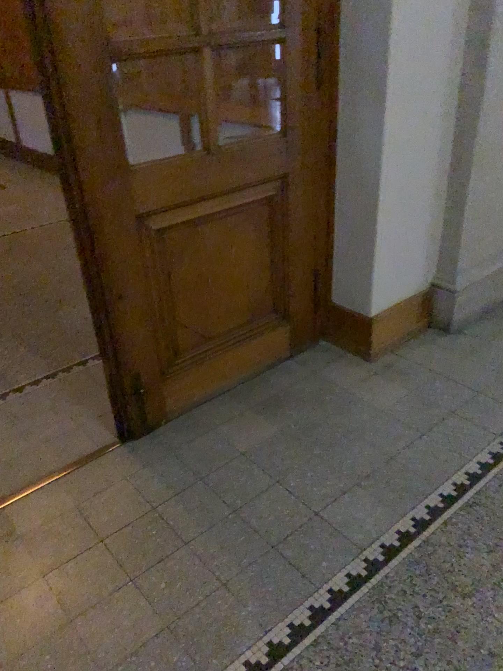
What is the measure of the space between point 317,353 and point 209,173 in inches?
43.1

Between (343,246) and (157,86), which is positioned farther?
(157,86)

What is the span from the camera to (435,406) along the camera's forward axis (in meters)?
2.36

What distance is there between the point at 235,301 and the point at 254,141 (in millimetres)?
661

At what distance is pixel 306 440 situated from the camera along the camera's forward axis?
2.22 metres

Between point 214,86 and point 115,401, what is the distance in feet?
7.42

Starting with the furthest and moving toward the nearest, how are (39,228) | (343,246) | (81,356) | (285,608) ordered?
(39,228) > (81,356) > (343,246) > (285,608)

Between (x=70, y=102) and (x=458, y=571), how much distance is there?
5.96 feet

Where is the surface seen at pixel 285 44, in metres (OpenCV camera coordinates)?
(0.13, -1.07, 2.09)

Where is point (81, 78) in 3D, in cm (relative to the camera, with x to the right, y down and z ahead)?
(-50, -74, 164)

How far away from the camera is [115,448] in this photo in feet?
7.35

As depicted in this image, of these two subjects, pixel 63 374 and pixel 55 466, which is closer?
pixel 55 466

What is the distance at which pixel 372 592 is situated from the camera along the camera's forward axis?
1.63 metres

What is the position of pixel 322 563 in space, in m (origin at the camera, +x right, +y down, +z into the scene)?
(0.22, 0.73, 1.72)

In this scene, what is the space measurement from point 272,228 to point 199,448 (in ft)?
3.21

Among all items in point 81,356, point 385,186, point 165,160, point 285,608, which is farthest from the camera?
point 81,356

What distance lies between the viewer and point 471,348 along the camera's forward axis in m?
2.73

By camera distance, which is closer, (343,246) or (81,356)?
(343,246)

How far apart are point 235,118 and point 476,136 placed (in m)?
1.58

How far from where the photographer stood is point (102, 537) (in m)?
1.85

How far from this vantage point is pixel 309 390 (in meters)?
2.51

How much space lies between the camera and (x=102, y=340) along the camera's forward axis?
6.64 feet

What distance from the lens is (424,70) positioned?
7.50ft
